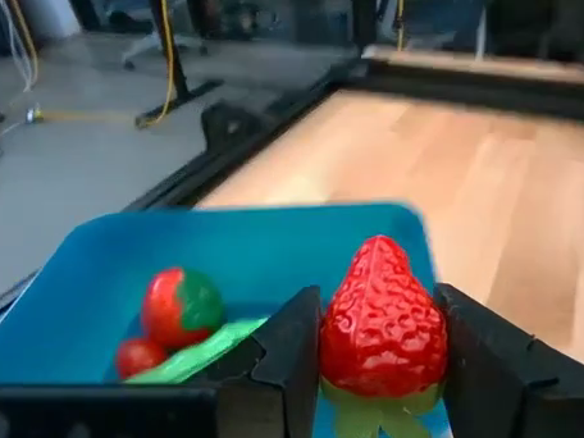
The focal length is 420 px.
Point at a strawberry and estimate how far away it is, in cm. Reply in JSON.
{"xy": [383, 332], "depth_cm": 8.1}
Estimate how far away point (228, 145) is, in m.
0.395
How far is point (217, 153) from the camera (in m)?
0.381
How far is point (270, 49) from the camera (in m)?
3.540
